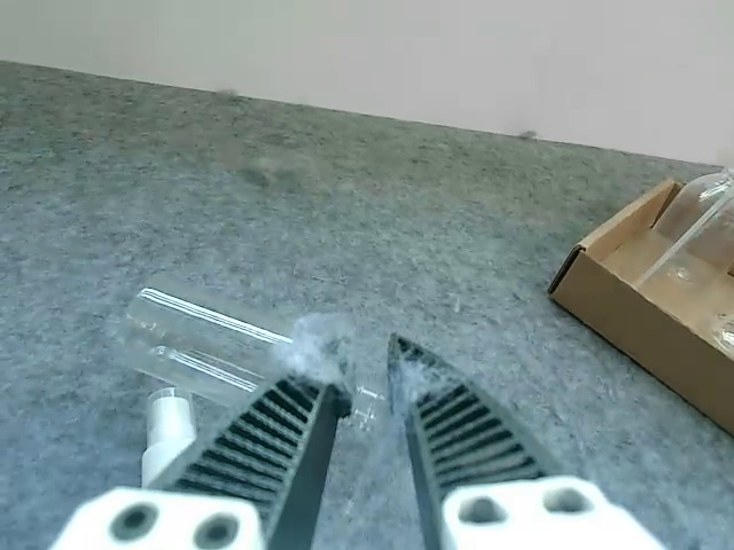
The range from the camera to the point at (x=715, y=528) is 22.4 centimetres.
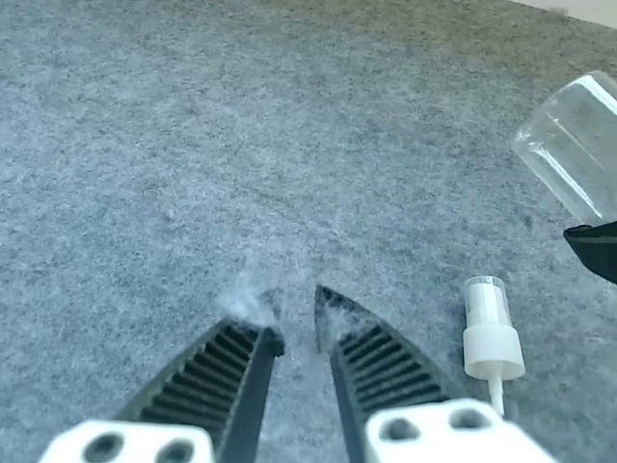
The range from the camera to the point at (x=97, y=32) is 32.7 centimetres.
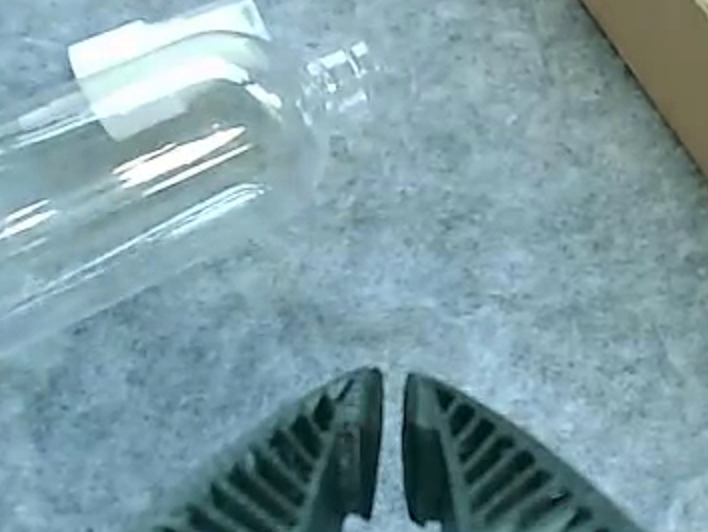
The range from the camera to the point at (x=263, y=309) is 19.0 centimetres.
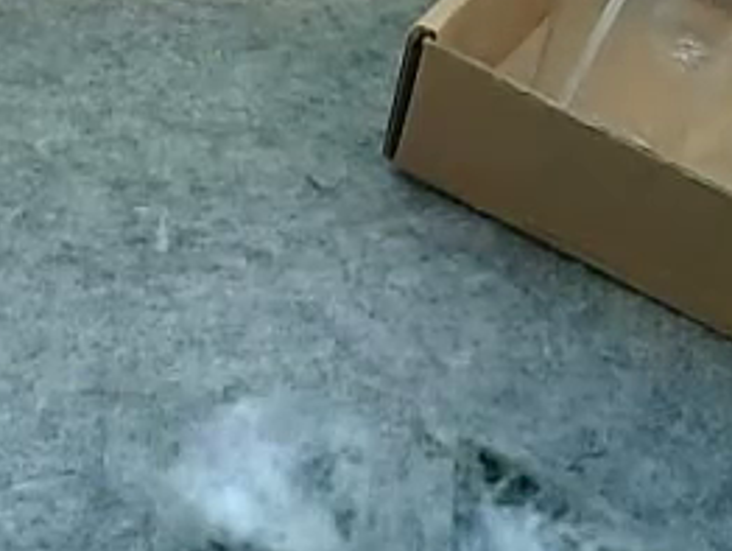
The range from the camera to the point at (x=568, y=474) is 26.0 centimetres.
